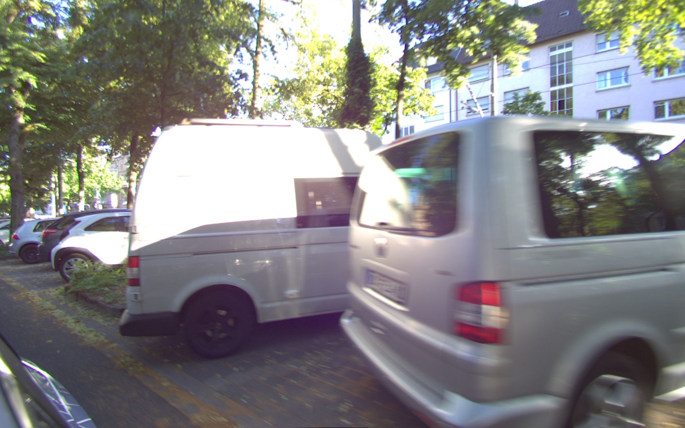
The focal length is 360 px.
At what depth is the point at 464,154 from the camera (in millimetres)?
1823

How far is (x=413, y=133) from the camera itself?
7.48ft

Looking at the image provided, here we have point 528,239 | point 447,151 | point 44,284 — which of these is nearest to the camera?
point 528,239

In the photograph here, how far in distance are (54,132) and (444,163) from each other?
77.1 feet

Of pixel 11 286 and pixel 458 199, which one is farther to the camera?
pixel 11 286

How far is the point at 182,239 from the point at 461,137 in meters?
2.80

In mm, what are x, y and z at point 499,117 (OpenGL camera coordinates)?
(787, 449, -1729)

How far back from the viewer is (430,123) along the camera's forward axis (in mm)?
2161

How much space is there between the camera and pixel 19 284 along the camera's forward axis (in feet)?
26.9

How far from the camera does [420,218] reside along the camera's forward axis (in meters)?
2.03

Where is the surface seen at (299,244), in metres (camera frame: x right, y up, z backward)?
(-0.41, -0.33, -3.85)

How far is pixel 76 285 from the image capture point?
260 inches

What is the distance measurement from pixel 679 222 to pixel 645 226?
277mm

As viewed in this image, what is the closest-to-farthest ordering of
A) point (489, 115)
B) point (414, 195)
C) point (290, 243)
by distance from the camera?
point (489, 115), point (414, 195), point (290, 243)

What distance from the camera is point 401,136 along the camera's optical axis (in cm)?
245

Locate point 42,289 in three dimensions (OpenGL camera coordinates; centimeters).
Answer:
(-619, -157, -748)

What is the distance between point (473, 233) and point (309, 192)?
246 centimetres

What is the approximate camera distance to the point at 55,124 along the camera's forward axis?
1671cm

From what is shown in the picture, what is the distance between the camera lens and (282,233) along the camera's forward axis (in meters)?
3.79

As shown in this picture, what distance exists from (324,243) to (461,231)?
92.2 inches

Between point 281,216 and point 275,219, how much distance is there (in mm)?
79

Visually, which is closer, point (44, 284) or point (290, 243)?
point (290, 243)

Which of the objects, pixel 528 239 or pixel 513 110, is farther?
pixel 513 110
